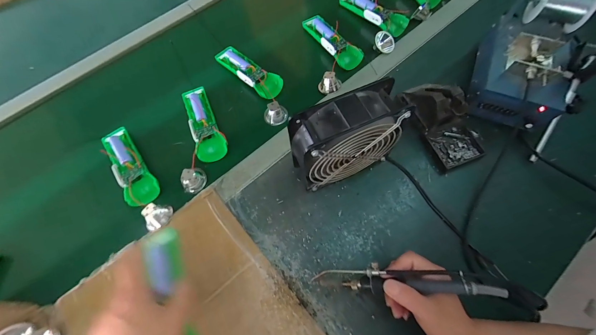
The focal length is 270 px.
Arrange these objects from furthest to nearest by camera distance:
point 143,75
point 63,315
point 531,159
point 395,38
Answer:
point 143,75 > point 395,38 > point 531,159 > point 63,315

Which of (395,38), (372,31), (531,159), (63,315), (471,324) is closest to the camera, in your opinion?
(471,324)

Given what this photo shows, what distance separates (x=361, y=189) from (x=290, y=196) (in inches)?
4.46

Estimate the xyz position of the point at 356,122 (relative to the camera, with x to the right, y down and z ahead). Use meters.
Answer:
(0.066, -0.051, 0.299)

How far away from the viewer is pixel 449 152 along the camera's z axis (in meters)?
0.420

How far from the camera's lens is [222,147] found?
1.471ft

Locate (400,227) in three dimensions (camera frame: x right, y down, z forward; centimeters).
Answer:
(15.0, 8.9, 39.1)

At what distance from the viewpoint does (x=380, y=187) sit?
42.2cm

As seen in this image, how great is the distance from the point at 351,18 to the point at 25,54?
717 mm

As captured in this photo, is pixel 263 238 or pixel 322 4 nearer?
pixel 263 238

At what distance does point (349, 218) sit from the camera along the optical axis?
402mm

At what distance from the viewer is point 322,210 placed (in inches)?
16.08

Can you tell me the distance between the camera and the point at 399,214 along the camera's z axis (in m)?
0.399

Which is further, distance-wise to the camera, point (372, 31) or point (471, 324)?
point (372, 31)

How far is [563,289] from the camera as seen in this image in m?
0.790

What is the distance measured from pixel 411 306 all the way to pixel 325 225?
15.4cm

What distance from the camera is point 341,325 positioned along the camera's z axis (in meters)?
0.343

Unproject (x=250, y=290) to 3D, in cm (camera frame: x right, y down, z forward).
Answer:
(-6.5, 16.9, 36.3)

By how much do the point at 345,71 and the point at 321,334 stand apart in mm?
426

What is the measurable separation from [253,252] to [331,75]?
0.323 meters

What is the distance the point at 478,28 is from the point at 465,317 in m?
0.426

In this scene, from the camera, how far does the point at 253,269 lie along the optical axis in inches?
14.71

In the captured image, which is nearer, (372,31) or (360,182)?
(360,182)
